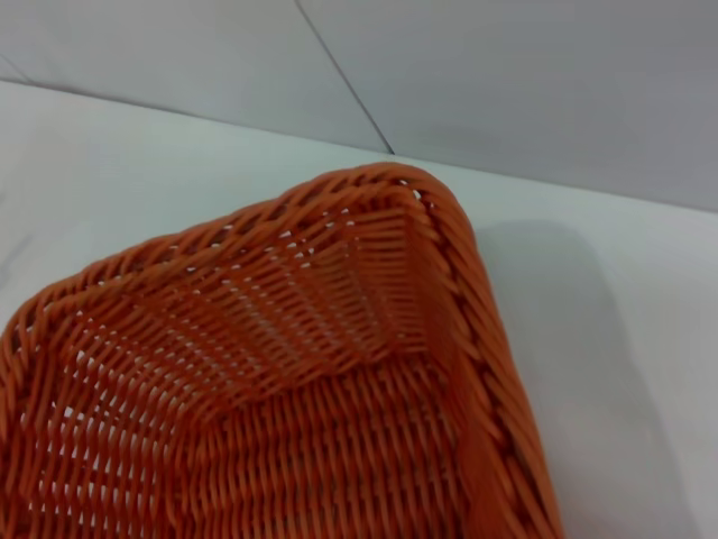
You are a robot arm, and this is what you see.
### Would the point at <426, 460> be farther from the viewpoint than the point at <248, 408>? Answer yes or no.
no

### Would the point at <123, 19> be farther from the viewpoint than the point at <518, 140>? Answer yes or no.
yes

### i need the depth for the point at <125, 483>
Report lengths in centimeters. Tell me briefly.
29.7 cm or so.

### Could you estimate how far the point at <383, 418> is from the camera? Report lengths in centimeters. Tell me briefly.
28.9 cm from the camera.

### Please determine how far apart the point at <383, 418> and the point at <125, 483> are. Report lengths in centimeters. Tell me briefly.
Estimated: 11.6 cm.

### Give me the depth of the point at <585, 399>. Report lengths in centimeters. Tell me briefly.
Around 26.3 cm.

